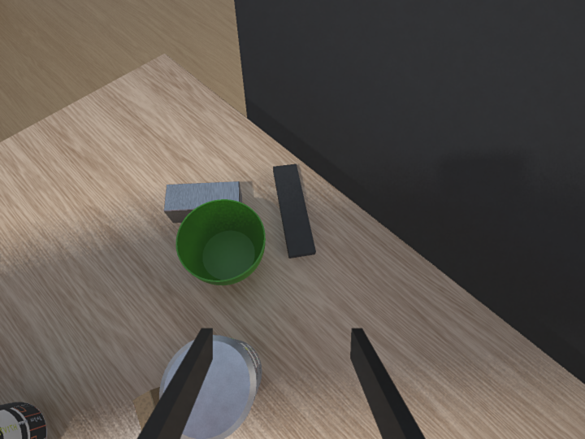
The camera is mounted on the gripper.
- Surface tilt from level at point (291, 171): 0°
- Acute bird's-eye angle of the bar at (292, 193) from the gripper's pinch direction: 80°
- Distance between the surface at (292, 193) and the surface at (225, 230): 103 millimeters
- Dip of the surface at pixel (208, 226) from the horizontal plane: 72°
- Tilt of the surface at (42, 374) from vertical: 90°
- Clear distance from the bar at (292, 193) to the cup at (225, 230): 35 millimeters
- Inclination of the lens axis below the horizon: 65°
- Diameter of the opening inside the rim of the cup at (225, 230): 89 millimeters
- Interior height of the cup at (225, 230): 57 millimeters
